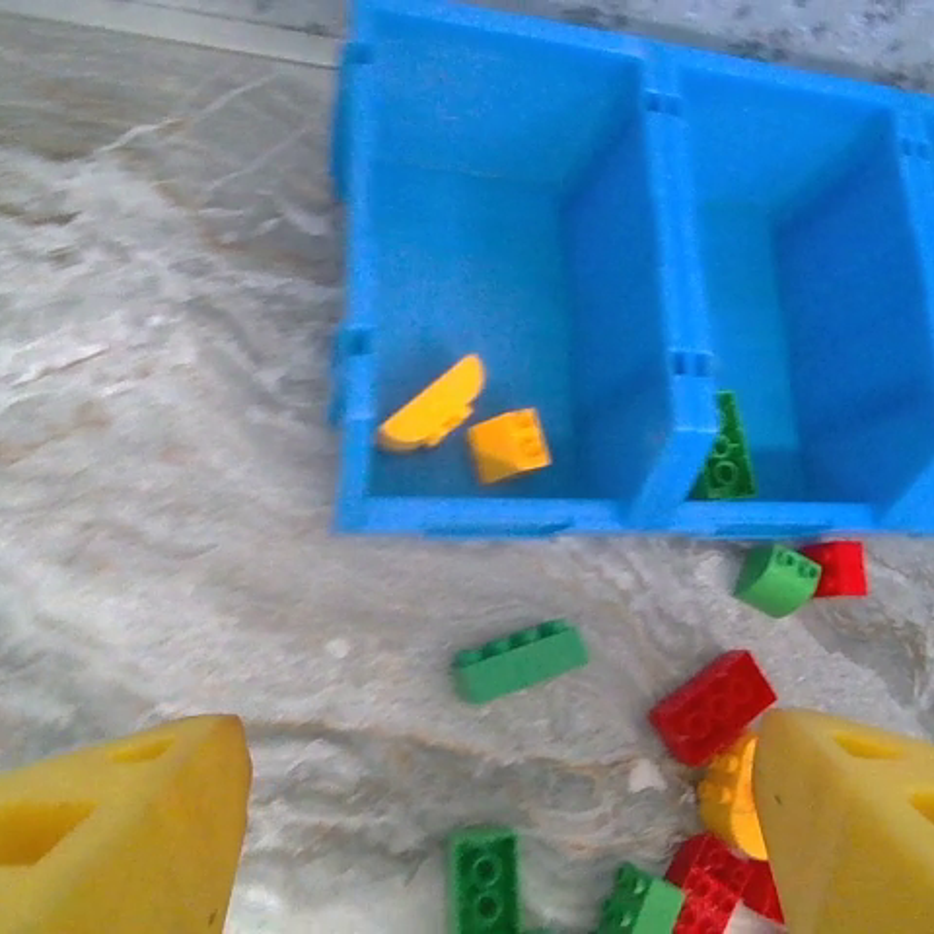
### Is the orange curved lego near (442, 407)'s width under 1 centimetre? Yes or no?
no

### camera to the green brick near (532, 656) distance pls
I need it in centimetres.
37.6 centimetres

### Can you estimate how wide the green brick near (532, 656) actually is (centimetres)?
2.8 centimetres

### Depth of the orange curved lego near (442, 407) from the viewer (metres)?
0.390 metres

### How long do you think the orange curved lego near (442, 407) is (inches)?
2.5 inches

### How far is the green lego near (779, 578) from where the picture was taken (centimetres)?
42.8 centimetres

